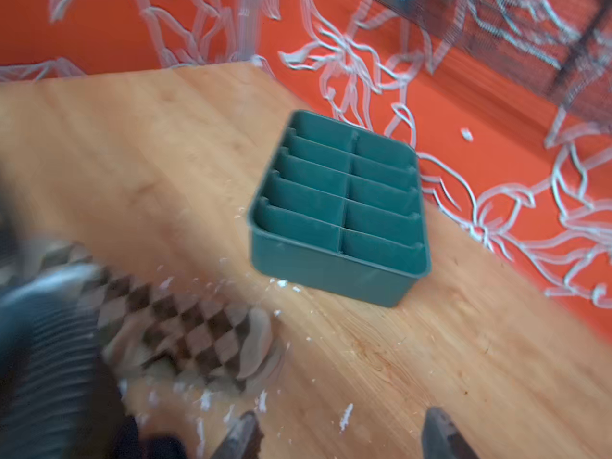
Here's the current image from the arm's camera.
Toward which side of the frame must the beige argyle sock at (x=192, y=322) be moved to get to the green tray at (x=331, y=269)? Say left or right.

right

Would 700 millimeters of travel straight ahead put the fingertips further forward than the green tray at (x=331, y=269)?

yes

